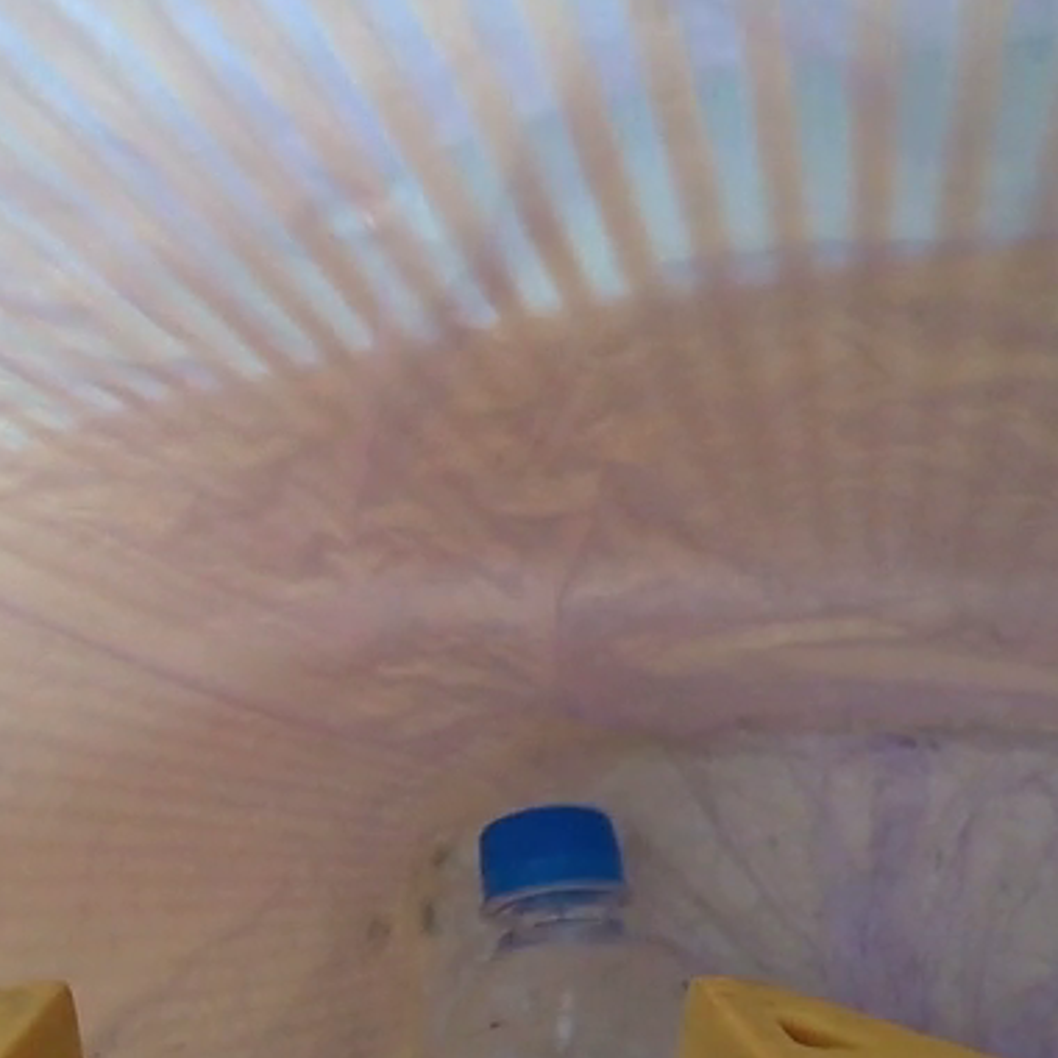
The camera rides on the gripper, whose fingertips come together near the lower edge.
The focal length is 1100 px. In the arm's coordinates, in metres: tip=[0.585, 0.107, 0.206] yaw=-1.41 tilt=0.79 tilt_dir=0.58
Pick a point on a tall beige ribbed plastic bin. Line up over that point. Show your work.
Tall beige ribbed plastic bin: at (129, 452)
Where the gripper would land: (664, 949)
Error right in the picture: about -0.022 m
Error up in the picture: about 0.053 m
Picture right, in the arm's axes = (cos(yaw), sin(yaw)) = (cos(-1.41), sin(-1.41)) = (0.160, -0.987)
Picture up, in the arm's axes = (-sin(yaw), cos(yaw)) = (0.987, 0.160)
Move = error right * picture right + error up * picture up = -0.022 * (0.160, -0.987) + 0.053 * (0.987, 0.160) = (0.049, 0.030) m
New position = tip + move = (0.585, 0.107) + (0.049, 0.030) = (0.634, 0.137) m
Length of the move = sqrt(0.049^2 + 0.030^2) = 0.057 m
Lined up to begin with (within 0.02 m)? 0.057 >= 0.02, so no
